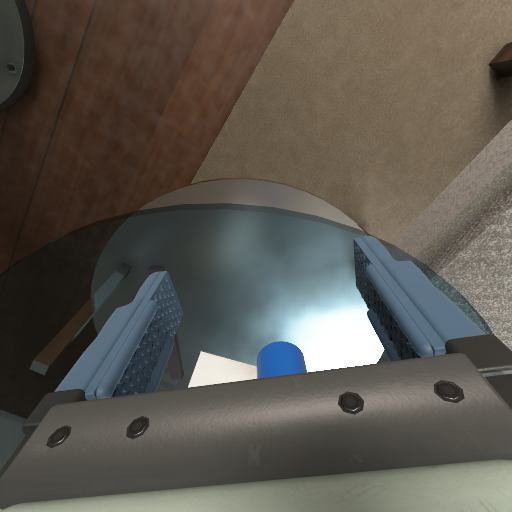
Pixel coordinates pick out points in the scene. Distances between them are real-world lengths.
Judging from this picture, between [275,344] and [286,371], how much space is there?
49 mm

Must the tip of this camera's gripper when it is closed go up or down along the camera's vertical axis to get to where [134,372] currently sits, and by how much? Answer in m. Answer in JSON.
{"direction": "down", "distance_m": 0.031}

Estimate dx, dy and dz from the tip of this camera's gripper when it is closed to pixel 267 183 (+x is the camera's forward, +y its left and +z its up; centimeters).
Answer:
(50.8, -2.3, 17.6)

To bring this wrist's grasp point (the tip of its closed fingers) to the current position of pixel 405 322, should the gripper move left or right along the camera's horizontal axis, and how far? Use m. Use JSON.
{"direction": "right", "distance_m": 0.041}

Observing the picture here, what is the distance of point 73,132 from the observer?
0.962 meters

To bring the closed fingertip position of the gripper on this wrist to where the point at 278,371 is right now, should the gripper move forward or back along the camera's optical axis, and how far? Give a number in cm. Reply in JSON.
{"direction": "forward", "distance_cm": 19.1}

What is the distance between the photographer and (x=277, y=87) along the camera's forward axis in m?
0.886

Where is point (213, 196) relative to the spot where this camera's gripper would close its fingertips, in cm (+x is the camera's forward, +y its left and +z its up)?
(52.3, 10.2, 14.9)

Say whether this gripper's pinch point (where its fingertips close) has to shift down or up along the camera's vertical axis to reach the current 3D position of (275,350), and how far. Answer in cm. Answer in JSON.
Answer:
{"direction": "down", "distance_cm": 11.1}

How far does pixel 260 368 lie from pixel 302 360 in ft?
0.182

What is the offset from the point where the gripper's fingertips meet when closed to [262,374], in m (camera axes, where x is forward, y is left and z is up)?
(0.203, -0.005, -0.133)

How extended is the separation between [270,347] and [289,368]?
0.045 meters

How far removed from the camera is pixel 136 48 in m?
0.858

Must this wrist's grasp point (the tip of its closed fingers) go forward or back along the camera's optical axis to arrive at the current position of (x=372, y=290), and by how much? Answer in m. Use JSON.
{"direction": "back", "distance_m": 0.030}

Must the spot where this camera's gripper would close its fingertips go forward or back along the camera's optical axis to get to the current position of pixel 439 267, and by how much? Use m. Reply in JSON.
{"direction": "forward", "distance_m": 0.479}

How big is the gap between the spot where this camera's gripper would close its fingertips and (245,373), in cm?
31.1

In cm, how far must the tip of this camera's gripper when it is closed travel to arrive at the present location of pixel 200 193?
55.9

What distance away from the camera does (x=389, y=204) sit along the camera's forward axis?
104.0cm

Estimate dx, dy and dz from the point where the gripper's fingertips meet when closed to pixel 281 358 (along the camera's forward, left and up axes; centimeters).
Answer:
(21.0, -2.8, -11.6)

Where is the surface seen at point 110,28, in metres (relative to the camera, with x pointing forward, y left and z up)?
(0.838, 0.418, 0.653)
